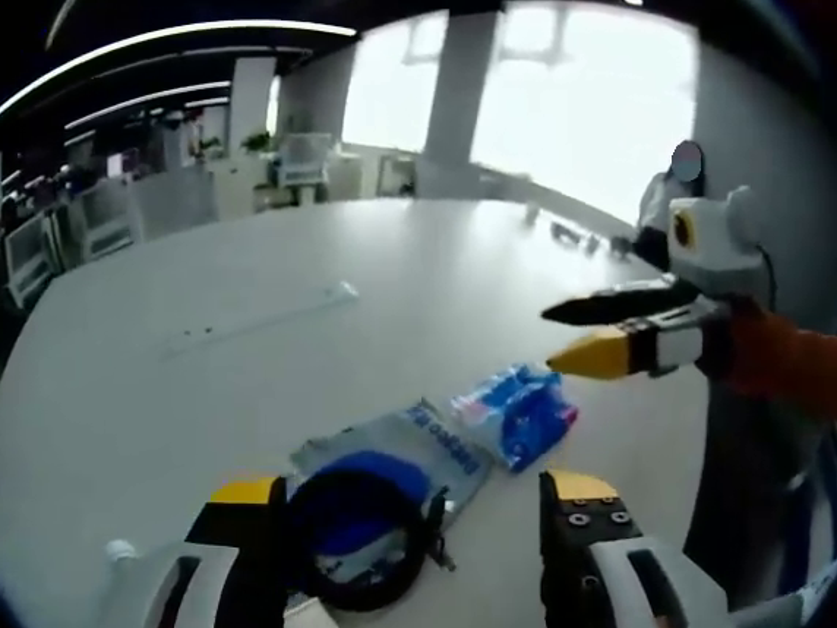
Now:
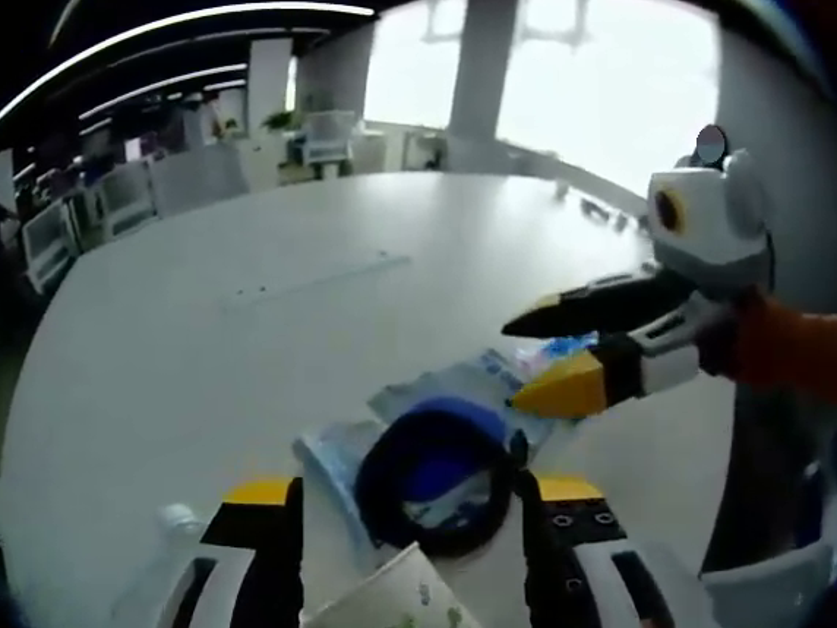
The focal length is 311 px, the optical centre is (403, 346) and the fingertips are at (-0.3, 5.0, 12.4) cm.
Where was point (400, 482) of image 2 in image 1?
[314, 536]
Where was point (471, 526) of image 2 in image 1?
[385, 583]
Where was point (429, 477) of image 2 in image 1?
[343, 534]
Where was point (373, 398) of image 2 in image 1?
[296, 451]
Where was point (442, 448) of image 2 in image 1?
[357, 505]
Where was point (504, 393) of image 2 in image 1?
[432, 445]
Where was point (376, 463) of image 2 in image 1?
[290, 517]
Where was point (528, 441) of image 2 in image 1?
[448, 503]
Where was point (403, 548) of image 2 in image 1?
[306, 600]
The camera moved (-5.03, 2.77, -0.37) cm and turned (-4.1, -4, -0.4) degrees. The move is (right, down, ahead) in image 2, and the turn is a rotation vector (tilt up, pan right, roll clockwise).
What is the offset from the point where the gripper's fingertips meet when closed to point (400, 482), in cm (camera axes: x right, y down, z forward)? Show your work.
In image 1: (314, 536)
Lens distortion: too large to triangulate
Depth ≈ 20.6 cm
Right of the camera ≈ -0.2 cm
Down from the camera ≈ 9.6 cm
Offset = (right, down, depth) - fingertips = (-0.2, 9.6, 20.6) - (-0.3, 5.0, 12.4) = (0.1, 4.6, 8.2) cm
Between the fingers? no
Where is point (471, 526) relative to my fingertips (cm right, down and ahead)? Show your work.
In image 1: (385, 583)
Lens distortion: too large to triangulate
Depth ≈ 18.3 cm
Right of the camera ≈ 4.7 cm
Down from the camera ≈ 12.2 cm
Offset = (right, down, depth) - fingertips = (4.7, 12.2, 18.3) - (-0.3, 5.0, 12.4) = (5.0, 7.2, 5.9) cm
Between the fingers? no
